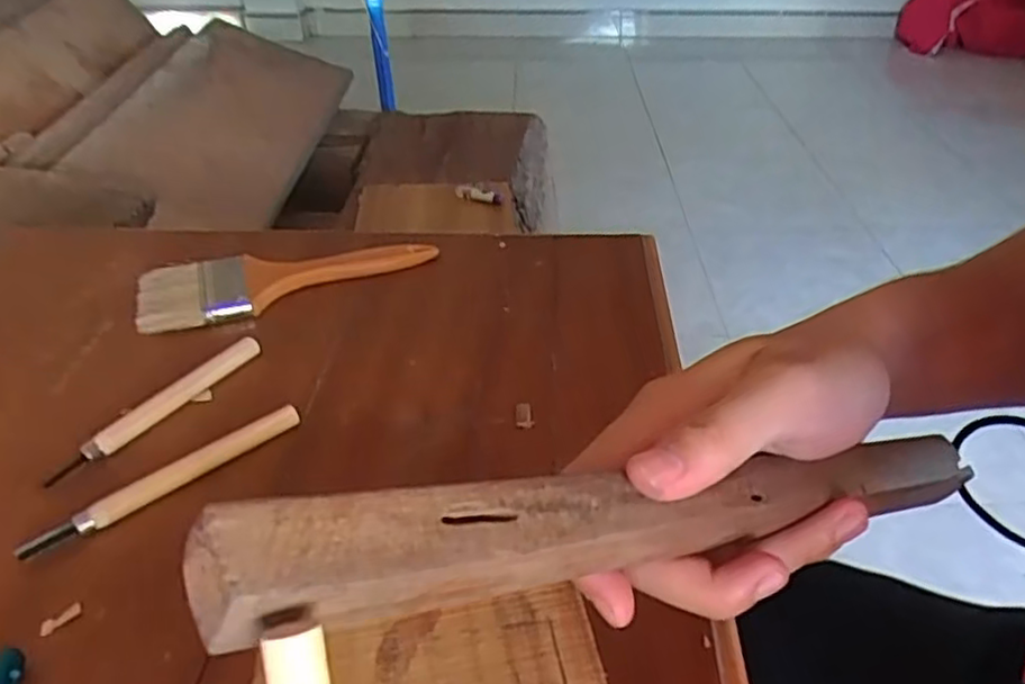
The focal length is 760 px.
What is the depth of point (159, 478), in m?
0.354
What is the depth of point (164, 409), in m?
0.398
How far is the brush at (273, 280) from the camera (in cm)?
51.4
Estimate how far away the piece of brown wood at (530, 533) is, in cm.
23.6
